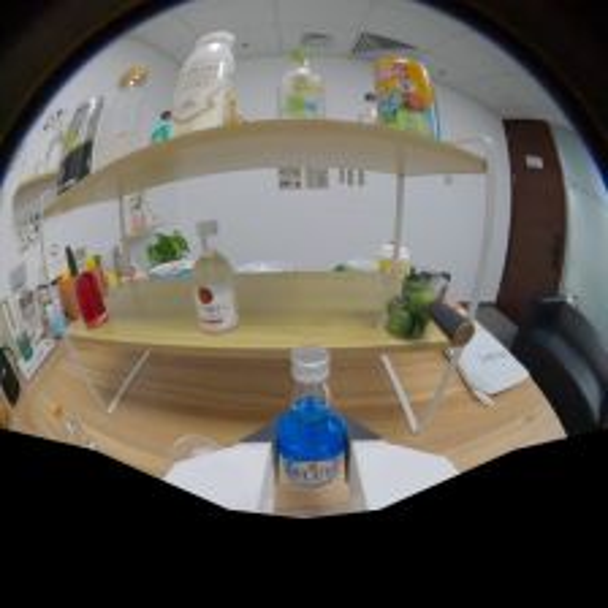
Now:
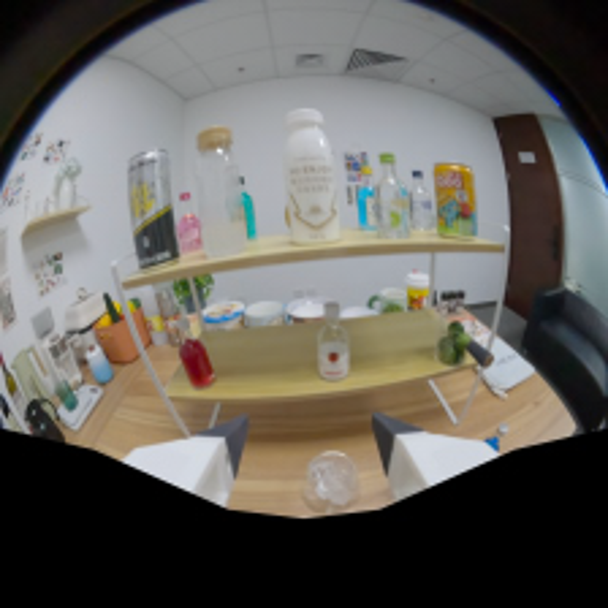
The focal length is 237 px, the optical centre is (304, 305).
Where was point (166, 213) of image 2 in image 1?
[85, 145]
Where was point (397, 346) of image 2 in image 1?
[327, 305]
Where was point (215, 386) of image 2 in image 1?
[105, 327]
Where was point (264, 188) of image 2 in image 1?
hidden
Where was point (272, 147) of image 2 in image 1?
hidden
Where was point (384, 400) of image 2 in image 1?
hidden
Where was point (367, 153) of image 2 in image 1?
hidden
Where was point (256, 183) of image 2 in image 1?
hidden
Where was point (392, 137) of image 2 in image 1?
hidden
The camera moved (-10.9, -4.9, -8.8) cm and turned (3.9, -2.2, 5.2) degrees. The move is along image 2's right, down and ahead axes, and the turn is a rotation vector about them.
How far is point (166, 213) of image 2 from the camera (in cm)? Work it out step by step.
Match in image 1: (85, 145)
Lens distortion: too large to triangulate
Depth by eye ≈ 21.8 cm
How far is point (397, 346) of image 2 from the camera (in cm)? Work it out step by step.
Match in image 1: (327, 305)
Lens distortion: too large to triangulate
Depth by eye ≈ 34.7 cm
